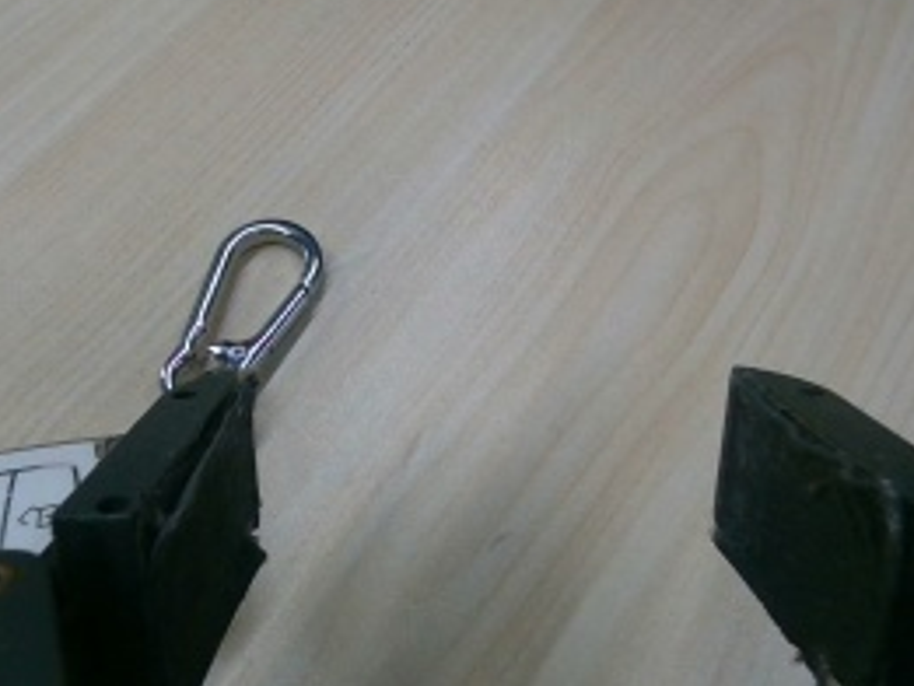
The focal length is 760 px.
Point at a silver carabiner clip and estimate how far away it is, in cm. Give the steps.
Location: (243, 351)
Edges: (201, 294), (293, 337)
Span in the image = sqrt((293 - 201)^2 + (337 - 294)^2) = 102 px
Actual span ≈ 2.0 cm
Distance = focal length * actual span / span in the image = 760 * 2.0 / 102 = 14.9 cm
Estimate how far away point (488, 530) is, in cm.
13.2
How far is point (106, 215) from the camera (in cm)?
16.1
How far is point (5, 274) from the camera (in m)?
0.155
